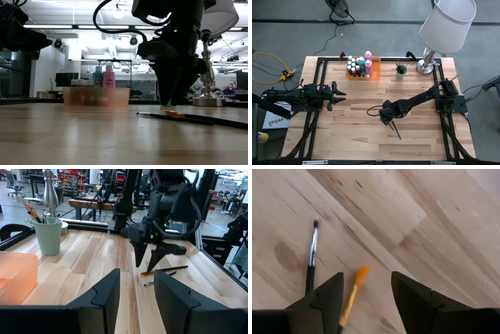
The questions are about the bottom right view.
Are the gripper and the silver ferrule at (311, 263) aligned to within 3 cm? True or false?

false

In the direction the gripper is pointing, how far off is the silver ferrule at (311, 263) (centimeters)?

2.0 cm

